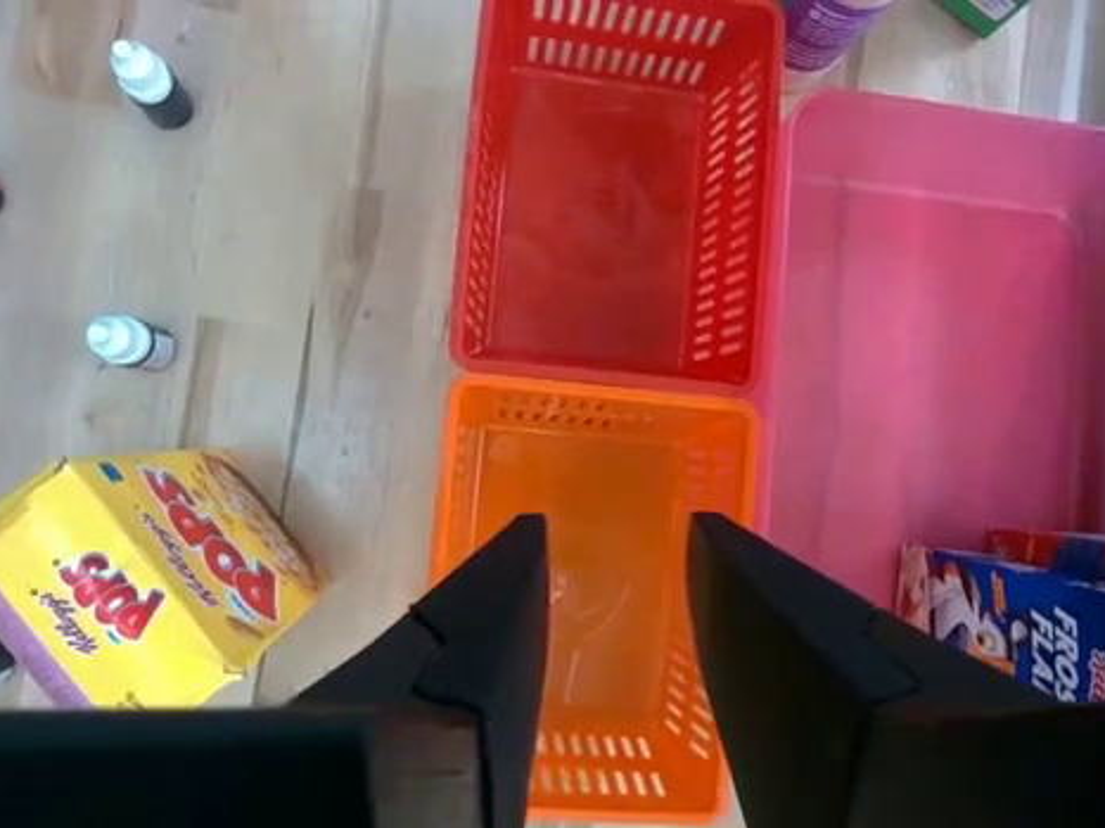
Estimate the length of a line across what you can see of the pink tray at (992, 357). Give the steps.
Physical size ≈ 17.7 cm
Edge pixels: (989, 527), (1015, 115)
Apparent size = √((1015 − 989)² + (527 − 115)²) = 413 px
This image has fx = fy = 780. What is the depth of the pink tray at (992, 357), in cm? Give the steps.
Depth = focal length × physical size / apparent size = 780 × 17.7 / 413 = 33.4 cm
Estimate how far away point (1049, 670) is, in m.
0.25
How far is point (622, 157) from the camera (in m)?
0.34
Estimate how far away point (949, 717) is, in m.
0.05
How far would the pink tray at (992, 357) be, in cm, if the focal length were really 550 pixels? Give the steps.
Depth = focal length × physical size / apparent size = 550 × 17.7 / 413 = 23.6 cm
